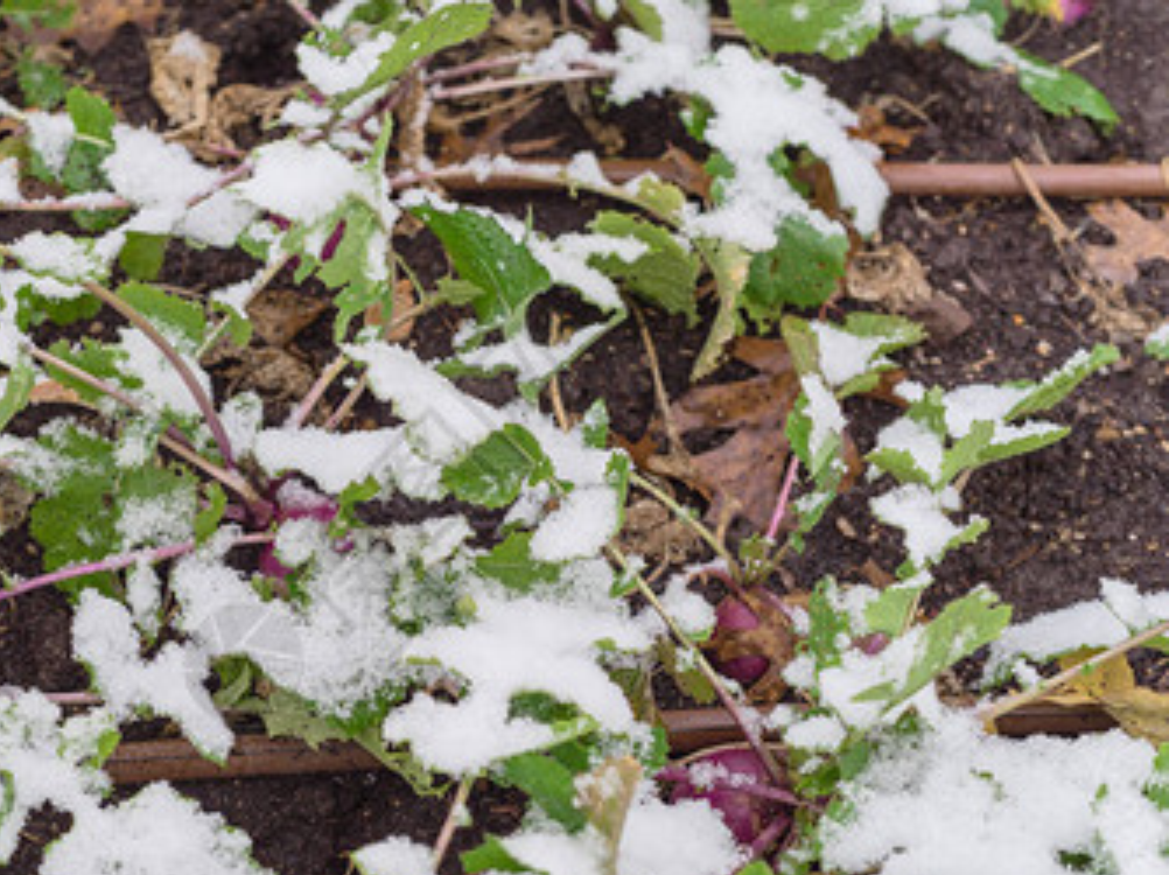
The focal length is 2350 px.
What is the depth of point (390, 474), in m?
1.142
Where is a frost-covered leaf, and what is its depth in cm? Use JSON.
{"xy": [488, 264], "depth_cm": 115.7}
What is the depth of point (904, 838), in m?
1.054
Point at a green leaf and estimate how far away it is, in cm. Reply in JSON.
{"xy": [946, 642], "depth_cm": 103.3}
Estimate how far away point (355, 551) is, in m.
1.162
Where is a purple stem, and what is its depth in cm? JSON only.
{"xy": [106, 568], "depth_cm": 117.6}
